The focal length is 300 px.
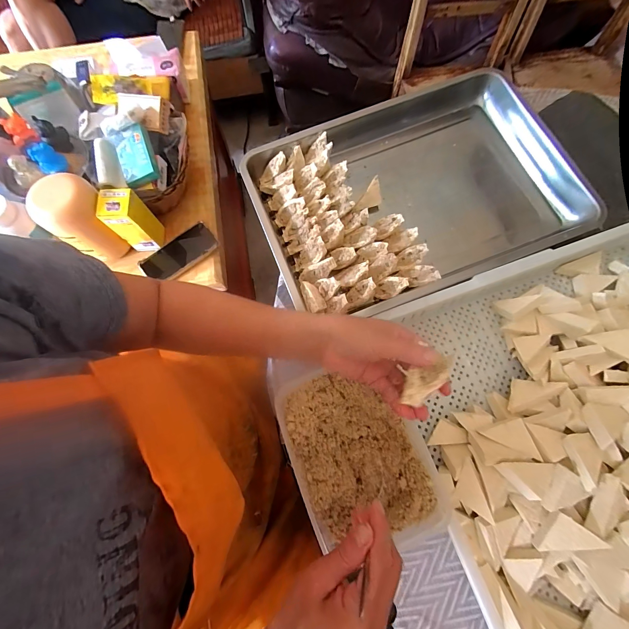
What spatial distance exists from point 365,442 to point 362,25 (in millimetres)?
1333

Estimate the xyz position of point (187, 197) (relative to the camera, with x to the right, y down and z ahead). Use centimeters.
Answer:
(-30.5, -28.0, 72.2)

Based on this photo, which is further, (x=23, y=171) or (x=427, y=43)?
(x=427, y=43)

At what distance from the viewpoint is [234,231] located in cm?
130.6

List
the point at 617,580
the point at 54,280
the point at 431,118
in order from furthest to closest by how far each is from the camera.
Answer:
the point at 431,118 → the point at 617,580 → the point at 54,280

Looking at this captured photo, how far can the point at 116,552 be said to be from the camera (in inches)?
7.57

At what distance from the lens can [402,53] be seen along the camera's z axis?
3.363 feet

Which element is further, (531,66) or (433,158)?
(531,66)

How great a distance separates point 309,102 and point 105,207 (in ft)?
3.37

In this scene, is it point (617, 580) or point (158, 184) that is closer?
point (617, 580)

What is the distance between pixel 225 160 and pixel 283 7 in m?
0.54

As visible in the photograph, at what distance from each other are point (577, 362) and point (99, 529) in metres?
0.52

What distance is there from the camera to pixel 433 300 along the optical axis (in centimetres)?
42.4

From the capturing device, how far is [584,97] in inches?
23.26

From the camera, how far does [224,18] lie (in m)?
1.18

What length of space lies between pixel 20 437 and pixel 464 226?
1.910ft

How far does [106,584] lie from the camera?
18.2 cm

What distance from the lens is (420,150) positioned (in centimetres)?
55.5

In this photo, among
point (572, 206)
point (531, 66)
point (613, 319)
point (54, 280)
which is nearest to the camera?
point (54, 280)

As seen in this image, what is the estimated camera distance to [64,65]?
0.80 m

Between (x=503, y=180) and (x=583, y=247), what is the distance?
20.0cm

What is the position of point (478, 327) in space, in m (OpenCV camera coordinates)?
(0.246, 0.019, 0.455)

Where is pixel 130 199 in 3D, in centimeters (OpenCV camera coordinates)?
(-34.0, -21.2, 55.7)
